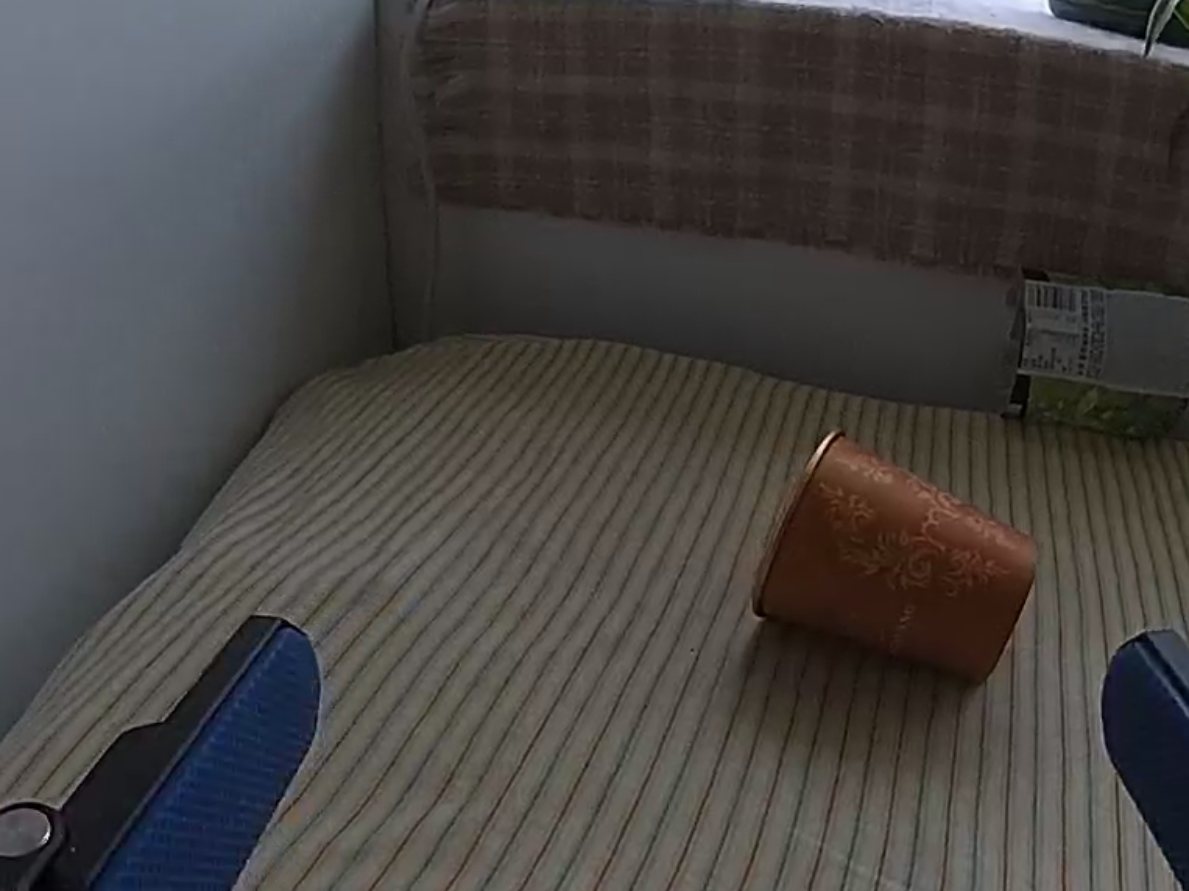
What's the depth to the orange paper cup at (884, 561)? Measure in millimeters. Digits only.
296
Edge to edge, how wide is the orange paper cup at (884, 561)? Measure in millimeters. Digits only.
56
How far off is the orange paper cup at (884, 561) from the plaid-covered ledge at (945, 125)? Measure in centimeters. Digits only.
27.3
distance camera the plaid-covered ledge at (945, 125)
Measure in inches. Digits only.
19.0
